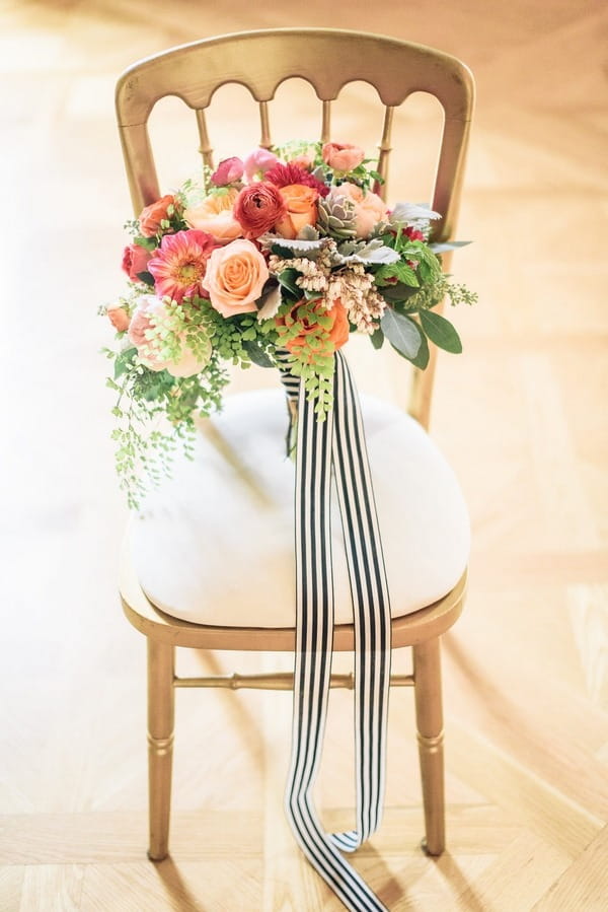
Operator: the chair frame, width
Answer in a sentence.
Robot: The chair frame is approximately 0.37 metres in width.
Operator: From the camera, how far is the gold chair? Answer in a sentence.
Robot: The distance between the camera and the gold chair comes out to 1.64 metres.
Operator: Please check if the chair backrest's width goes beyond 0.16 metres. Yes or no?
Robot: yes
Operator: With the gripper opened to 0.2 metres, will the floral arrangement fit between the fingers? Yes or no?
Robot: no
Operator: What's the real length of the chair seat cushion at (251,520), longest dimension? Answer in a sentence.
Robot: At full length, the chair seat cushion at (251,520) measures close to 0.37 metres.
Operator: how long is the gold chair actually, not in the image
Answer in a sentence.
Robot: The physical length of the gold chair comes to roughly 0.95 metres.
